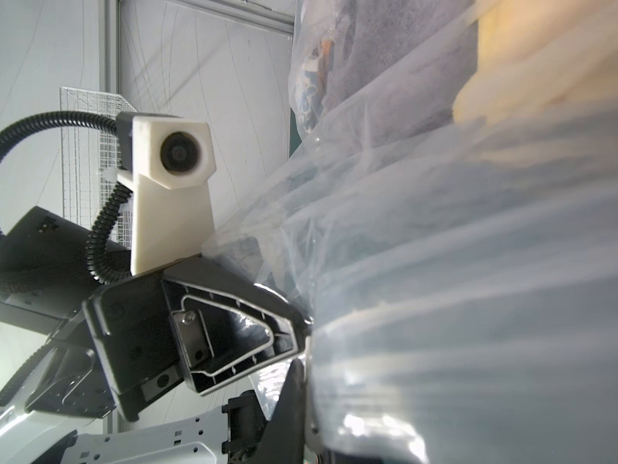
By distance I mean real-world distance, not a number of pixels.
| line length point column 314, row 57 to point column 72, row 57 | 55 cm |
| point-to-point distance point column 262, row 321–point column 261, row 131 | 65 cm |
| farther target (point column 262, row 321, point column 72, row 57) | point column 72, row 57 |
| estimated depth of point column 314, row 57 | 35 cm |
| point column 141, row 362 observed depth | 12 cm |
| point column 7, row 69 observed depth | 50 cm |
| point column 98, row 77 depth estimate | 55 cm |
